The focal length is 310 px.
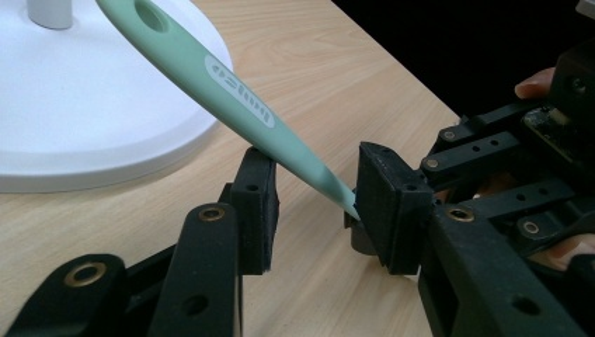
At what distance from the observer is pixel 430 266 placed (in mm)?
77

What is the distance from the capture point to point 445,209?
7.5 centimetres

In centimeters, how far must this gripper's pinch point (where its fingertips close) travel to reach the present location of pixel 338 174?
11.6

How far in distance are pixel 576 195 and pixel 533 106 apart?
50 millimetres

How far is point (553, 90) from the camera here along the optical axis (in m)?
0.135

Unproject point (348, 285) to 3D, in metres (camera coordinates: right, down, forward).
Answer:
(0.029, 0.067, 0.173)

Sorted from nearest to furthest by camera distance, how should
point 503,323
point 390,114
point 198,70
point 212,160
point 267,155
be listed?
point 503,323 < point 198,70 < point 267,155 < point 212,160 < point 390,114

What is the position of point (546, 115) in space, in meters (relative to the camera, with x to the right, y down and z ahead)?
(0.118, -0.025, 0.144)

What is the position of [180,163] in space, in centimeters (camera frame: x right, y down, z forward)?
(-6.4, -0.3, 16.6)

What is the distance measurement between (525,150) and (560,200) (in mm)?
30

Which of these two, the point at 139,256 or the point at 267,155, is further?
the point at 139,256

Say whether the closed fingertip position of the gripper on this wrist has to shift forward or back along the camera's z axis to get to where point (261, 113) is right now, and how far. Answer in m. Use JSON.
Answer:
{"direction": "back", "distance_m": 0.023}

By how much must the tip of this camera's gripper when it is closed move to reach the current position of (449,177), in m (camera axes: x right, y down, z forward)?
(0.065, 0.002, 0.038)

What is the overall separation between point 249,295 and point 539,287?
0.384 feet

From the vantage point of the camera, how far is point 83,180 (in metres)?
0.130

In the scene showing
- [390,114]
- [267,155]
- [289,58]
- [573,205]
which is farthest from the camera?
[390,114]

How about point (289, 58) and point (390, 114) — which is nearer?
point (289, 58)

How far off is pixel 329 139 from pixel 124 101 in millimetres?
146

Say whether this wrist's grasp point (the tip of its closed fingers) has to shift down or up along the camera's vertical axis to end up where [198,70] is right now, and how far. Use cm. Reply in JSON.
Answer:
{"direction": "up", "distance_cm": 2.6}

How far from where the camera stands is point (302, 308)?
152 mm

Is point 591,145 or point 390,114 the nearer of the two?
point 591,145

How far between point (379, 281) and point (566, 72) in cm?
13.9

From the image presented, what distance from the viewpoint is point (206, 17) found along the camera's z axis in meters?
0.240

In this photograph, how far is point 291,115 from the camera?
0.789ft

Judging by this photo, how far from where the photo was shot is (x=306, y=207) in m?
0.193

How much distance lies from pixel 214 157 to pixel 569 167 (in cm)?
17.3

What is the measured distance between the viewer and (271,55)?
0.279 m
